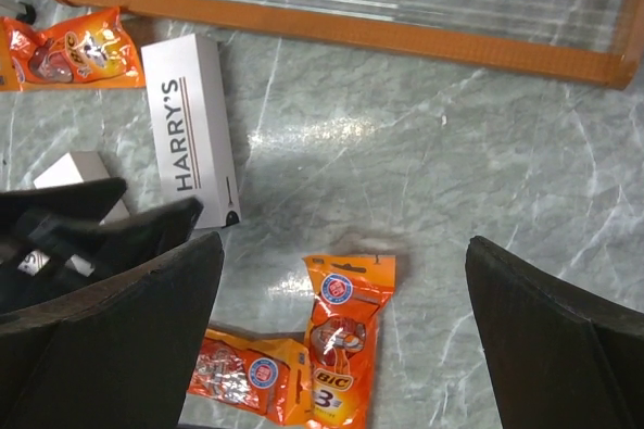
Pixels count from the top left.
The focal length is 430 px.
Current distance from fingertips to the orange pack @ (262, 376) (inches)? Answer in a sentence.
I estimate 10.8 inches.
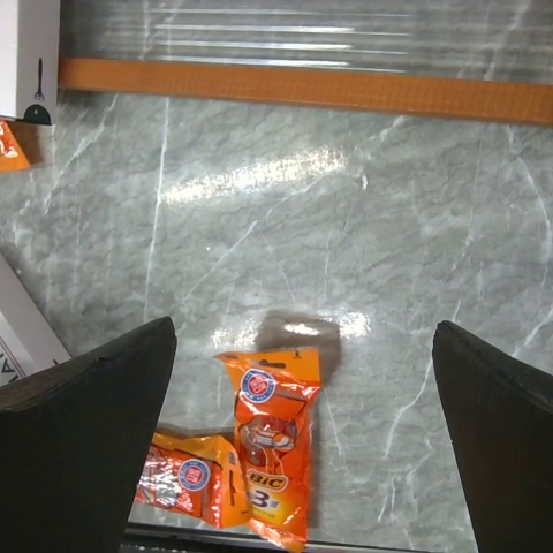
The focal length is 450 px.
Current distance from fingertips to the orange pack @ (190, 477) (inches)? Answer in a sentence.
I estimate 10.8 inches.
